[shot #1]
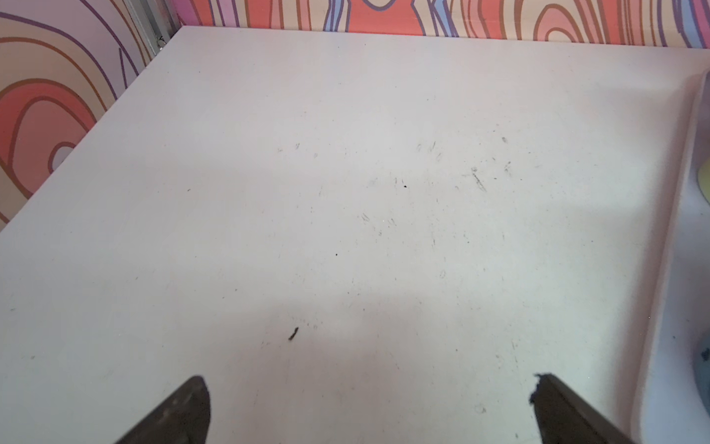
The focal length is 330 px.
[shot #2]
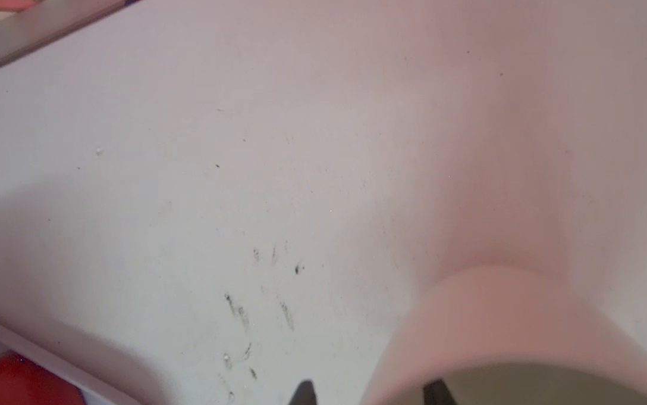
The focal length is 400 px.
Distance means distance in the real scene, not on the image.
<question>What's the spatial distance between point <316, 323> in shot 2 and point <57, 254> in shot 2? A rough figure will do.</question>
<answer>Estimated: 15 cm.</answer>
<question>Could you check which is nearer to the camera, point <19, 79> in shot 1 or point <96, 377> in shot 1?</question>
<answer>Point <96, 377> in shot 1 is closest.</answer>
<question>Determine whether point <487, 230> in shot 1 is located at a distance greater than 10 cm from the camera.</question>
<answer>Yep</answer>
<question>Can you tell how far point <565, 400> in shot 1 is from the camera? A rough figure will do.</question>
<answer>Depth: 8 cm.</answer>
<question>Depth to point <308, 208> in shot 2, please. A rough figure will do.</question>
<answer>Point <308, 208> in shot 2 sits about 19 cm away.</answer>
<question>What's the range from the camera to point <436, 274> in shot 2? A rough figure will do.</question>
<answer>The depth is 17 cm.</answer>
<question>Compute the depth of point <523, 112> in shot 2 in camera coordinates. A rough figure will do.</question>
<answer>It's roughly 15 cm from the lens.</answer>
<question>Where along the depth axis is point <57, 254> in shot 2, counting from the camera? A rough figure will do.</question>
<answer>It's 24 cm away.</answer>
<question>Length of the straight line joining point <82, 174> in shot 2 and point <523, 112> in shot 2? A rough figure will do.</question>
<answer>About 22 cm, straight-line.</answer>
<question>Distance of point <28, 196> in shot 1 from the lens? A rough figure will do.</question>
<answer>About 30 cm from the camera.</answer>
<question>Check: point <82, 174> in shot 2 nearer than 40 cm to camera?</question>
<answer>Yep</answer>
